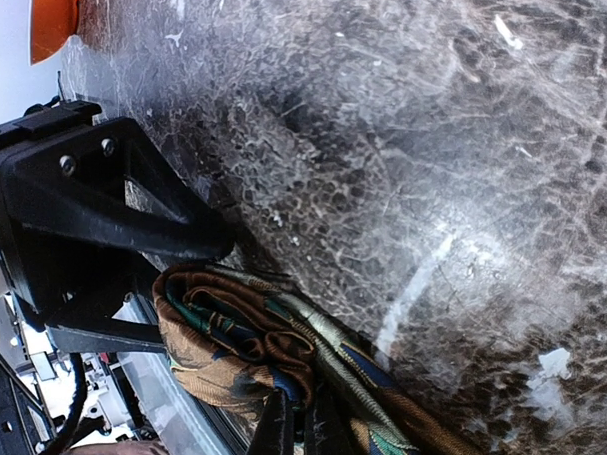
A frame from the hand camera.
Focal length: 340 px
How much farther than point x=295, y=4 is point x=290, y=247 from the camera? 0.025 m
what's the real distance point x=7, y=334 to point x=386, y=51 4.067 m
In terms of distance from the camera, by what margin does point x=316, y=271 exceed point x=386, y=51? 0.032 m
Please determine how far apart point x=290, y=247 and point x=356, y=241 are. 0.024 m
